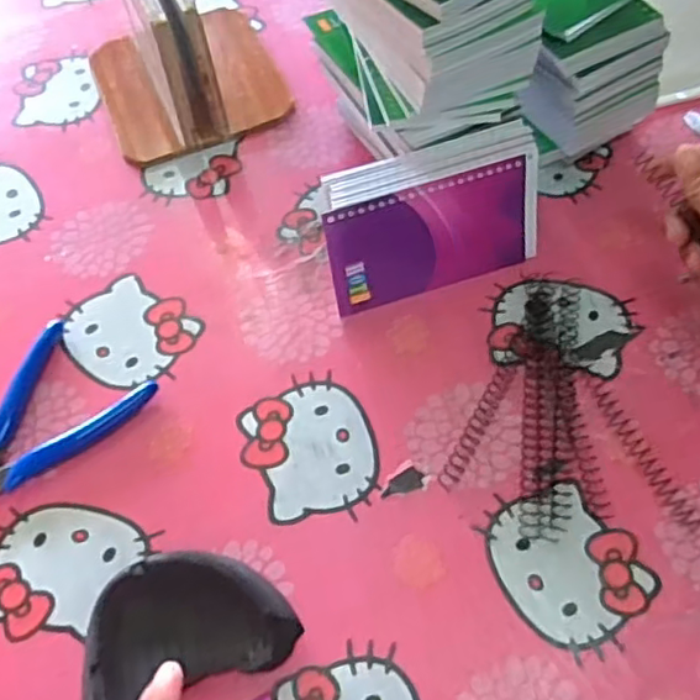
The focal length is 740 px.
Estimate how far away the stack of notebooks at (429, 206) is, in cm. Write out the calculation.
Edges: (326, 248), (538, 185)
Real size ≈ 13.9 cm
Size in the image = √((538 − 326)² + (248 − 185)²) = 221 px
Distance = focal length × real size ÷ size in the image = 740 × 13.9 ÷ 221 = 46.5 cm
